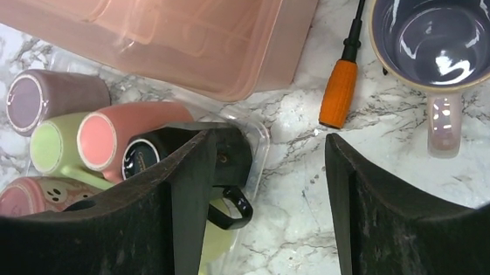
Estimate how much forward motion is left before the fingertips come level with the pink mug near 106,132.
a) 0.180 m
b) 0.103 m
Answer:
b
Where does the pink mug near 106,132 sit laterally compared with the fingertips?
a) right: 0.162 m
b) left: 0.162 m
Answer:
b
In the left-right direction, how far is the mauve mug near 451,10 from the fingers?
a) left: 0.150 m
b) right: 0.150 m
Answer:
b
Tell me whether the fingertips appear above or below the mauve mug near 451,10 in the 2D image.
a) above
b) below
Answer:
b
